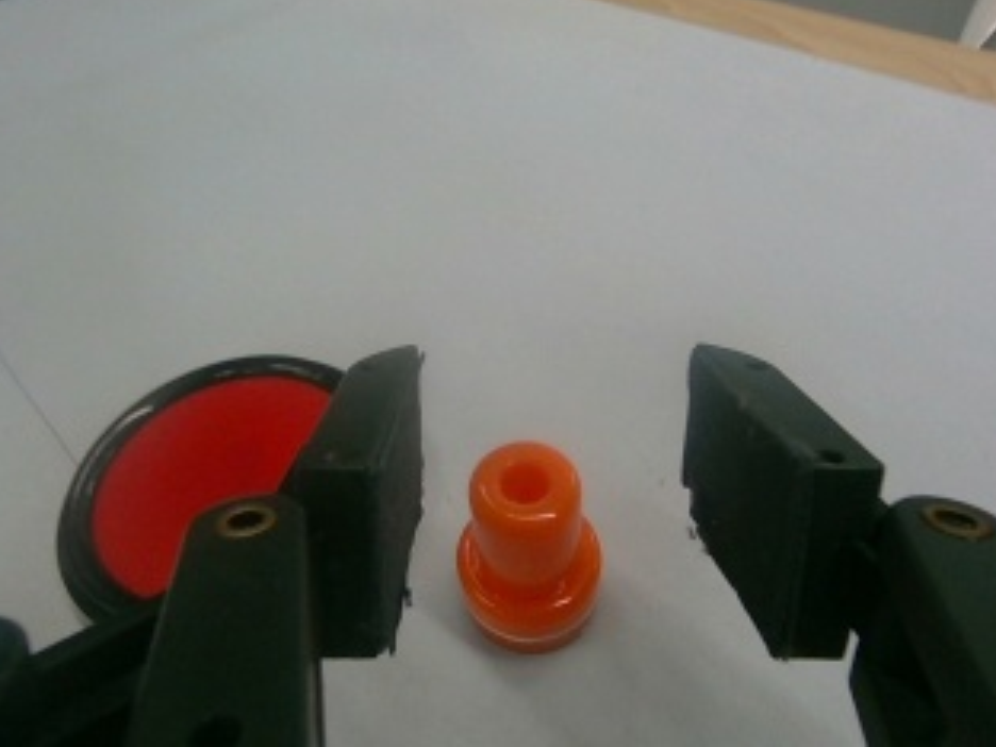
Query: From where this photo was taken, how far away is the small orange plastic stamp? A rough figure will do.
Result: Around 11 cm
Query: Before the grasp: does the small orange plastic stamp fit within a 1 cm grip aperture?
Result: No
